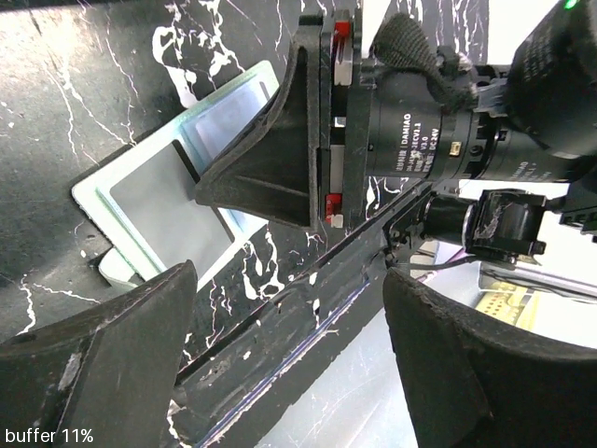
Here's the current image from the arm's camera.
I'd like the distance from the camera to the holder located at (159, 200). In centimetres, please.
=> 21.9
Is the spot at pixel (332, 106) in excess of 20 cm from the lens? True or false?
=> false
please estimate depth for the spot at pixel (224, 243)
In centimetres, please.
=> 26.0
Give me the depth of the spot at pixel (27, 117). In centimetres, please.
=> 17.2
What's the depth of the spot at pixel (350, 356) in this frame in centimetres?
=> 43.3
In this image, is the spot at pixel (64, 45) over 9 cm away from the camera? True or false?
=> true
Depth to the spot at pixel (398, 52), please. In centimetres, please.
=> 14.3
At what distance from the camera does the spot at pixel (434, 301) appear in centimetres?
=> 10.1
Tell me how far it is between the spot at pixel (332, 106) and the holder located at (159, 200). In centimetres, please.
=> 11.9
